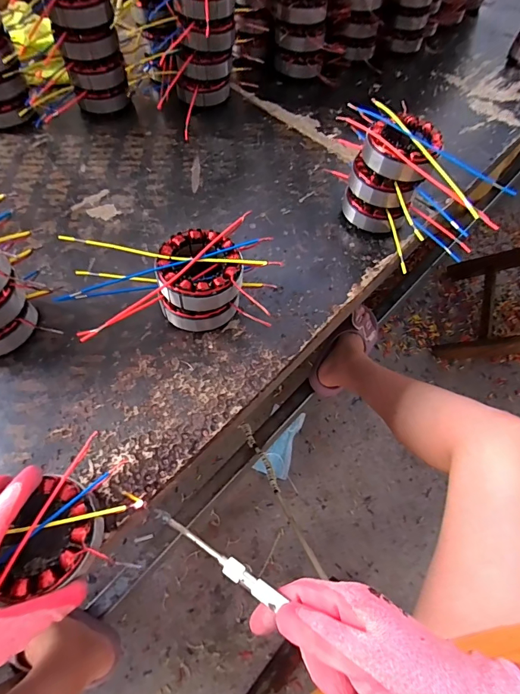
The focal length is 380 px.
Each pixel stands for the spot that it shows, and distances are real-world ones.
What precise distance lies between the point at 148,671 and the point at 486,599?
0.655 meters

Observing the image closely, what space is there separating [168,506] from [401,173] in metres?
0.775

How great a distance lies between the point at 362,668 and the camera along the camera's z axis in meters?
0.223

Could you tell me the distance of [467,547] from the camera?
41.4cm

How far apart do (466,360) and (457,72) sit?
2.263 ft

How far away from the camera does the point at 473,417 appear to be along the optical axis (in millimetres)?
474

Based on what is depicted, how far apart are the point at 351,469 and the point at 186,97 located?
0.822 meters

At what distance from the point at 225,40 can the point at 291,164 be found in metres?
0.203

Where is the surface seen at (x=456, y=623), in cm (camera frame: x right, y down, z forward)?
(20.1, 28.3, 38.9)

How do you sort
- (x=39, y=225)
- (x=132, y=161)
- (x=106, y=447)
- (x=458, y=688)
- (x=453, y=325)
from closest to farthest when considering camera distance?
(x=458, y=688) → (x=106, y=447) → (x=39, y=225) → (x=132, y=161) → (x=453, y=325)

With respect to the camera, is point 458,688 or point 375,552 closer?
point 458,688

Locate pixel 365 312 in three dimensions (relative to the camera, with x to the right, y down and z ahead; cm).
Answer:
(24.3, -7.9, 87.9)

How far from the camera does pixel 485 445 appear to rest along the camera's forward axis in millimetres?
441

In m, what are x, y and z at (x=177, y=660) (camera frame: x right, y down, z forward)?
(-0.156, 0.594, 0.723)

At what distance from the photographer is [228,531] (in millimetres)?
825

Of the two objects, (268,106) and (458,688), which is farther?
(268,106)

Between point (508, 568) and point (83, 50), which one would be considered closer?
point (508, 568)

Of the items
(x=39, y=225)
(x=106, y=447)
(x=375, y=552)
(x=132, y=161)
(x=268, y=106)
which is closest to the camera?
(x=106, y=447)

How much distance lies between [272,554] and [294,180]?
2.415 ft

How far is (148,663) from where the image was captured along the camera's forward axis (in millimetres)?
719

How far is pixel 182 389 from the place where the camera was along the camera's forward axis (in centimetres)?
39.3

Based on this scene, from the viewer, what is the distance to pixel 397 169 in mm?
447

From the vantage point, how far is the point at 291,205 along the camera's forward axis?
21.15 inches
